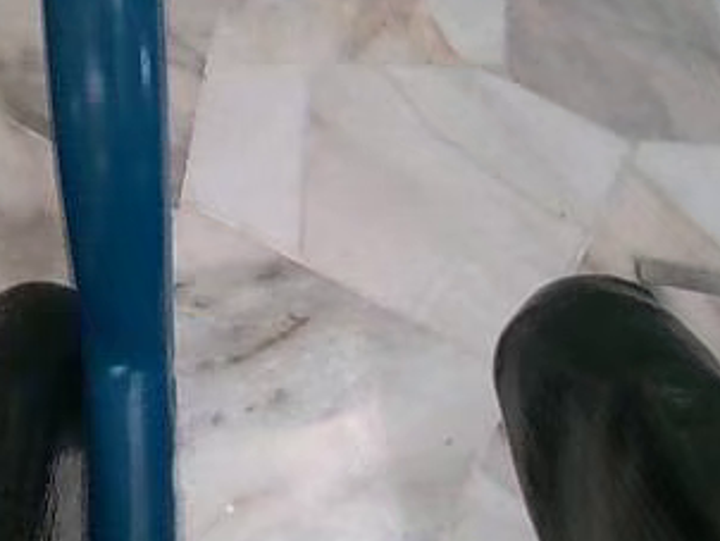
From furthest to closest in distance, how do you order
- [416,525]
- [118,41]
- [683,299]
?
[683,299], [416,525], [118,41]

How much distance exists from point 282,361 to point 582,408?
76.5 cm

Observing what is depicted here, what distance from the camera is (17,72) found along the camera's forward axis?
35.79 inches

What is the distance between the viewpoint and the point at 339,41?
1006 mm

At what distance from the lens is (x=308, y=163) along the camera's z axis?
0.936 meters

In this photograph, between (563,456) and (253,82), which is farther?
(253,82)

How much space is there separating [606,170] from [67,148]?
96.8 centimetres

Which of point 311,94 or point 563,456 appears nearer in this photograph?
point 563,456

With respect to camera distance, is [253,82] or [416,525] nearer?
[416,525]

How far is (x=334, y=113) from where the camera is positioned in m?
0.967

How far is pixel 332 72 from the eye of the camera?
98.8 cm

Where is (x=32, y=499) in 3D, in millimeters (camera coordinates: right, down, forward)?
(-26, 18, 74)

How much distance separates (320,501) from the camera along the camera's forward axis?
79.5 cm

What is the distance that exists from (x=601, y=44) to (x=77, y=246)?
1.065 m

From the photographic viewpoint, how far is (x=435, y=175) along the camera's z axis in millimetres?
960

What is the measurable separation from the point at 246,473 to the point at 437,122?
41.0 centimetres

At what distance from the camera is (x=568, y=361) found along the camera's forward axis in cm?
9.0

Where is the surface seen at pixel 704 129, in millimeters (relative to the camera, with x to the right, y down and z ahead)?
(354, -145, 1054)

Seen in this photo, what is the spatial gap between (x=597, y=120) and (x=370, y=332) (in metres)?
0.351

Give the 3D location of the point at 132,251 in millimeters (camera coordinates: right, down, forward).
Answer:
(-19, -1, 77)

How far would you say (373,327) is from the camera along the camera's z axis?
875mm

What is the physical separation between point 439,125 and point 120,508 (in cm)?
92.5

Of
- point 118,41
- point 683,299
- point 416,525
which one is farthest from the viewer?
point 683,299
